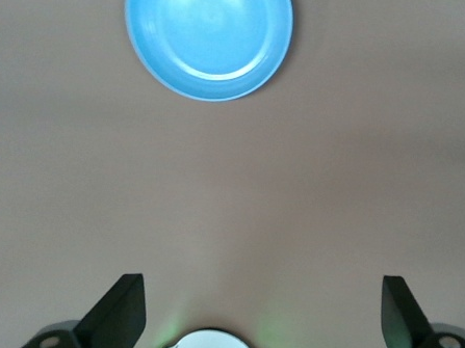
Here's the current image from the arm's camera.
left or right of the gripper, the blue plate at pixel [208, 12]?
Left.

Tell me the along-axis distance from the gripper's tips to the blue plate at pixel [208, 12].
Approx. 0.348 m.

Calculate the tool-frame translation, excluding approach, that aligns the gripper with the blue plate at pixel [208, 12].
0.088 m to the left, then 0.196 m up.

